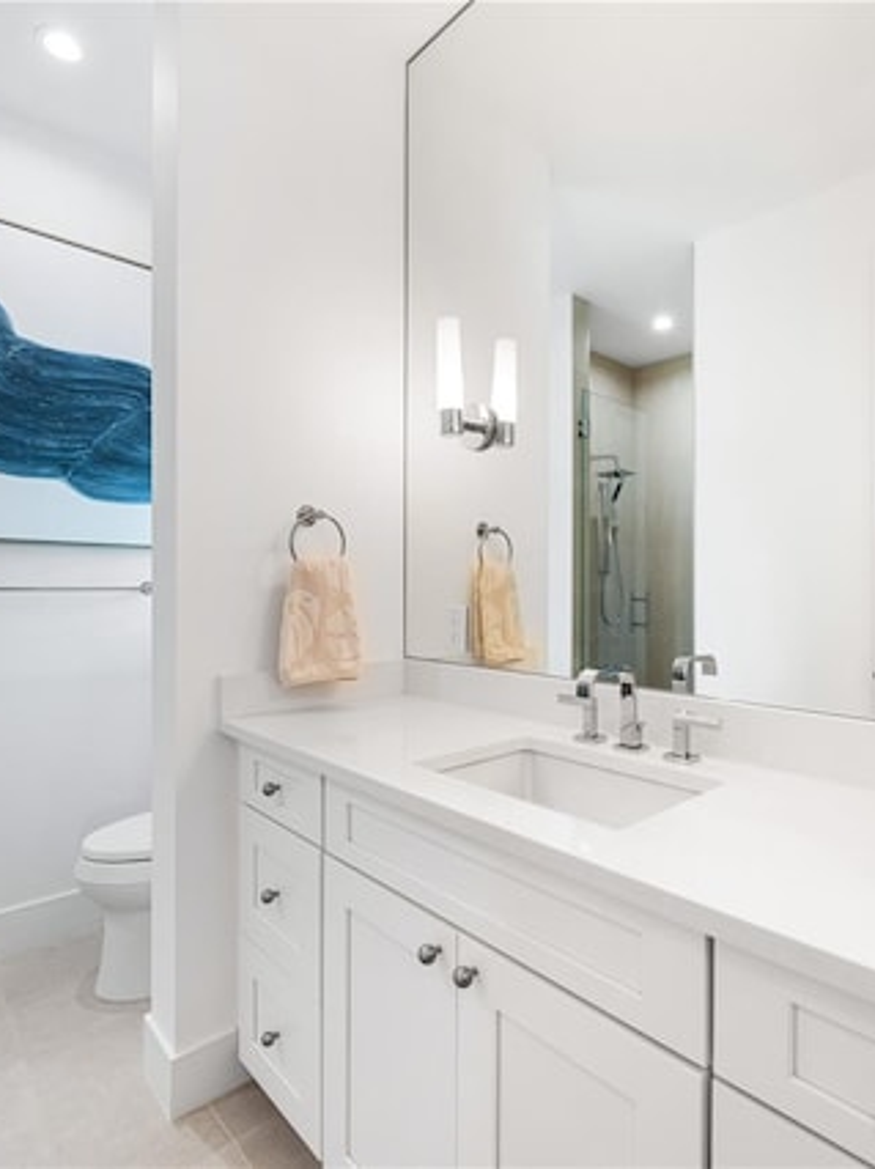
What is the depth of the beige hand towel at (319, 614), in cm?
160.1
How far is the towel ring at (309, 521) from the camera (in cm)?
167.3
